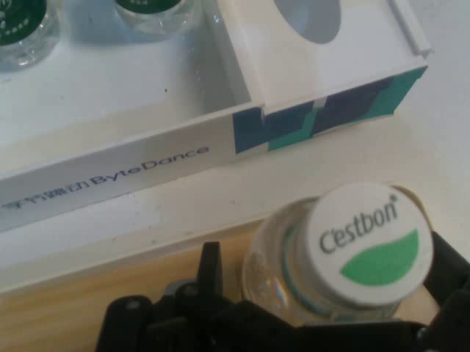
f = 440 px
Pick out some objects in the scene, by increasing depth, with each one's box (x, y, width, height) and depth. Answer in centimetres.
- wooden tray: [0, 221, 438, 131]; 28.7 cm
- white cardboard box: [0, 0, 430, 230]; 33.1 cm

